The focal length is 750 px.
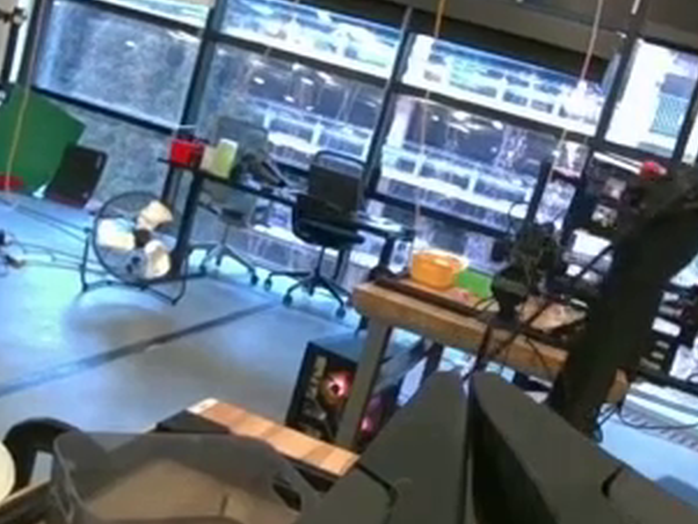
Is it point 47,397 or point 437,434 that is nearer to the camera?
point 437,434

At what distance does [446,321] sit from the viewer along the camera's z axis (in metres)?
1.987

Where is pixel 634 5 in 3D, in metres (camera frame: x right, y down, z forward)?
(1.724, -1.548, 4.434)

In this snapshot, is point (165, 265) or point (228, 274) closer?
point (165, 265)

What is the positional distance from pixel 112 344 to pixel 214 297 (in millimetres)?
1335

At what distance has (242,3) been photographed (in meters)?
5.098

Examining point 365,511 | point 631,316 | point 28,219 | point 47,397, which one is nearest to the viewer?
point 365,511

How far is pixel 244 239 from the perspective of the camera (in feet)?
16.627

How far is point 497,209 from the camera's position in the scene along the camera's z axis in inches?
184.09

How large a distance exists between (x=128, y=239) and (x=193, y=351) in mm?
965

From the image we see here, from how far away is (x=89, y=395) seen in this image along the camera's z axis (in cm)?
291.3

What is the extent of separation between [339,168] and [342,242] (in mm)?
518

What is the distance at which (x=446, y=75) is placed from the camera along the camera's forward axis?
187.05 inches

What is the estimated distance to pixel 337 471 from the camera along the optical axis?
866 millimetres

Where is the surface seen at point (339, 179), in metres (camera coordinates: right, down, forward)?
(-0.048, -0.479, 4.423)

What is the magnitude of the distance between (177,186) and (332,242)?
1.066 metres

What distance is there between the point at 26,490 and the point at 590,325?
0.509 meters

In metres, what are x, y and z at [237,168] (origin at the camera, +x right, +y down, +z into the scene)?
(-0.651, -0.553, 4.505)

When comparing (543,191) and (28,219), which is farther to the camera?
(28,219)

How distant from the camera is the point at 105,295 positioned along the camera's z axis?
4.228m

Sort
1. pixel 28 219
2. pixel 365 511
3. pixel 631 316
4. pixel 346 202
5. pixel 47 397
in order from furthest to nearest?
pixel 28 219 → pixel 346 202 → pixel 47 397 → pixel 631 316 → pixel 365 511

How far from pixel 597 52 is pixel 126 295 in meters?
3.145

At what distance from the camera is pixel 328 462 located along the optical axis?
0.891 meters
